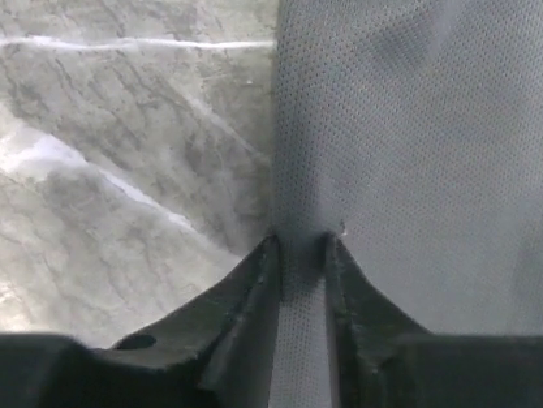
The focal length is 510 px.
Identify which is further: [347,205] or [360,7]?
[347,205]

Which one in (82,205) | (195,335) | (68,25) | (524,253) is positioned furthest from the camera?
(524,253)

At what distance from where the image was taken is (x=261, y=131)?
0.443 feet

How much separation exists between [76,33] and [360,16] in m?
0.066

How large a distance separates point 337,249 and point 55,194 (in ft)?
0.240

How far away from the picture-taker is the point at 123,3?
0.117 m

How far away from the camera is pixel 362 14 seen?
120 millimetres

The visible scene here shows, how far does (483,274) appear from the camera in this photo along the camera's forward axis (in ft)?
0.540

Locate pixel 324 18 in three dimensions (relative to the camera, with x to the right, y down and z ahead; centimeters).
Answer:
(1.3, -4.4, 12.1)

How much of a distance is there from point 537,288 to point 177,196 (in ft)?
0.408

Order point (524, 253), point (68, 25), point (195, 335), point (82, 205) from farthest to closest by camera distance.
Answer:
1. point (524, 253)
2. point (82, 205)
3. point (68, 25)
4. point (195, 335)

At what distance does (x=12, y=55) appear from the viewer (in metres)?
0.119

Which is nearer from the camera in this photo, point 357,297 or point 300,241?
point 357,297

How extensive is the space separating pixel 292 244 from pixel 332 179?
2.3cm

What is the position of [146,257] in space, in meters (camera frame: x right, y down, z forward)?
(-0.035, 0.015, 0.147)

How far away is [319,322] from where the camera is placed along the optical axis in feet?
0.538

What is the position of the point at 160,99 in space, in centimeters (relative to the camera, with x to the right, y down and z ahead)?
(-2.7, -2.6, 12.8)

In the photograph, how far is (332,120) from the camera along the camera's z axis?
0.435ft

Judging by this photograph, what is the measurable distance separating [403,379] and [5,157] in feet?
0.404

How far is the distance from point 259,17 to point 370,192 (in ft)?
0.188

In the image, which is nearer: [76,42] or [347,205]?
[76,42]

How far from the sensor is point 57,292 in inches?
5.85

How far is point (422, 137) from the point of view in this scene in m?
0.140
